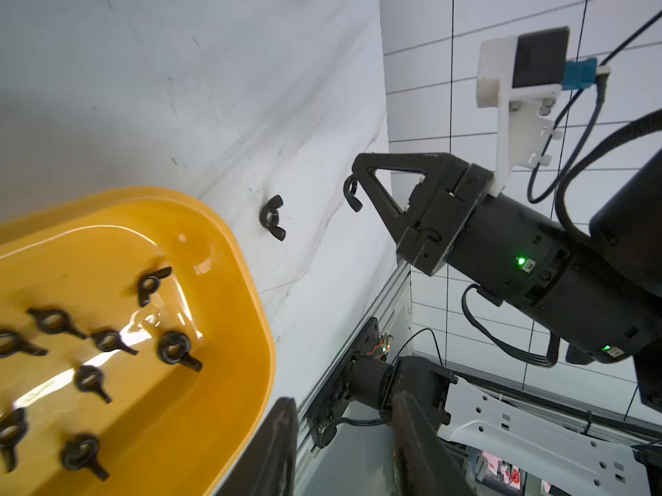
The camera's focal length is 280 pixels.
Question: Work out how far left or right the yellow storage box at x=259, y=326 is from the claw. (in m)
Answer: 0.047 metres to the left to line up with the yellow storage box at x=259, y=326.

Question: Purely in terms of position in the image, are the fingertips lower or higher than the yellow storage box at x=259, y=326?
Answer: The fingertips are lower in the image.

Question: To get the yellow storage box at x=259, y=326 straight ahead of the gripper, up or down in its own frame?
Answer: To aim directly at the yellow storage box at x=259, y=326, the end effector must shift, in its own frame, down.

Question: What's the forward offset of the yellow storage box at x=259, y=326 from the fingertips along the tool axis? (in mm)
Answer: Around 77 millimetres to go.

